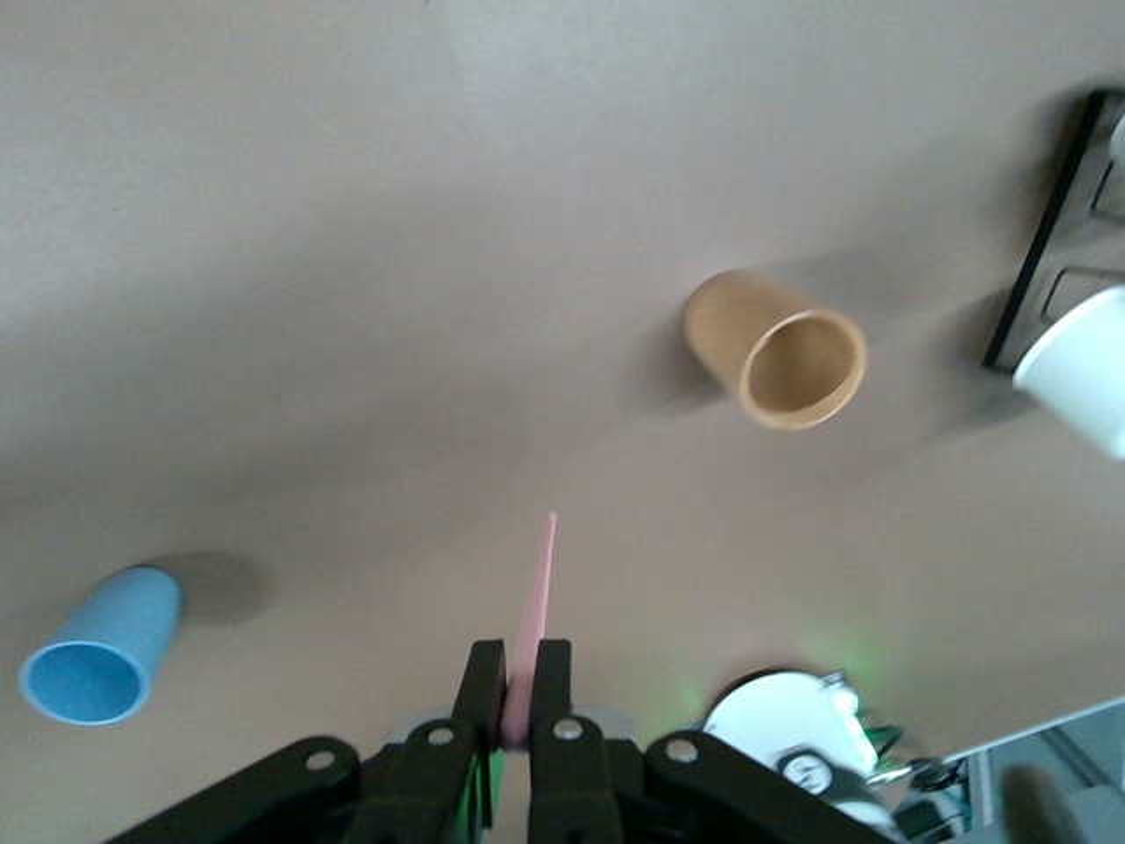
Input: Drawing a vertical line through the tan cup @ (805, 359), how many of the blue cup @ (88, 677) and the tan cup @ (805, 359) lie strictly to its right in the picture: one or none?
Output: none
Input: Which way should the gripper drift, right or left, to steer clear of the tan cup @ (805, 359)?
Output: left
